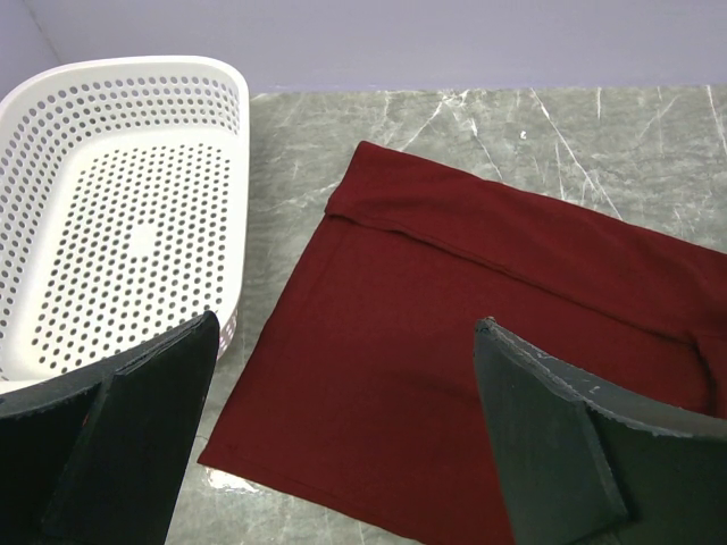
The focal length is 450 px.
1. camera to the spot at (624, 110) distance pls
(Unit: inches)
~22.2 in
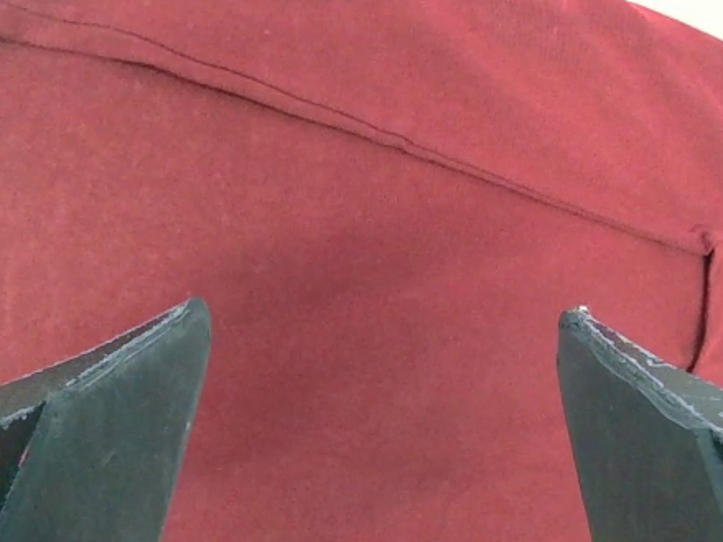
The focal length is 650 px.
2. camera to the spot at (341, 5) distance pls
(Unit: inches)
~10.8 in
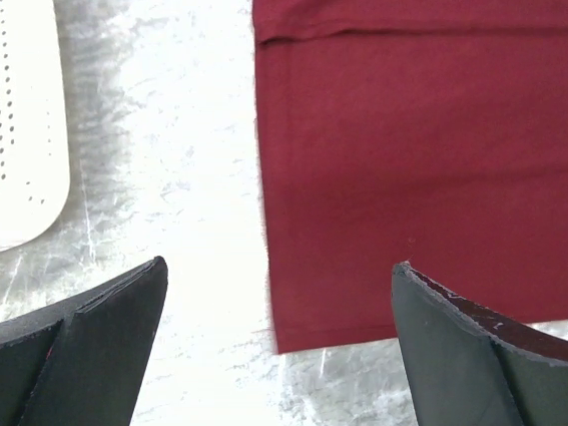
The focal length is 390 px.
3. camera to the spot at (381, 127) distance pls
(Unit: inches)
~12.6 in
